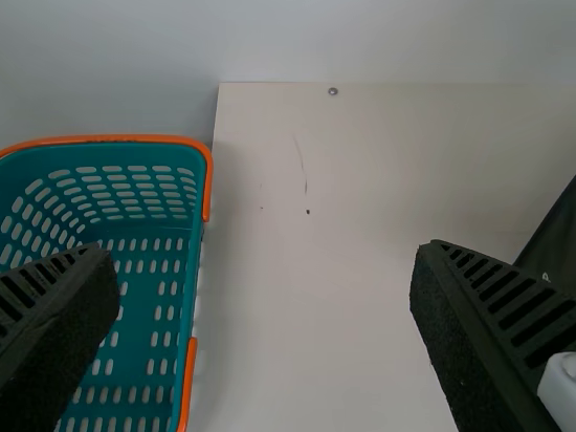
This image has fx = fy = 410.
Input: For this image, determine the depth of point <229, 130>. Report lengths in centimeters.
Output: 57.5 cm
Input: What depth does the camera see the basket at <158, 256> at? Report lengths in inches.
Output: 24.6 in
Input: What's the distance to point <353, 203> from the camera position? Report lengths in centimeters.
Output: 51.5 cm
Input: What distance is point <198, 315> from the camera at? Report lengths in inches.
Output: 17.7 in
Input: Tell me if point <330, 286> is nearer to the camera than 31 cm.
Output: No
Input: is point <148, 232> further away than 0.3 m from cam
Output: Yes
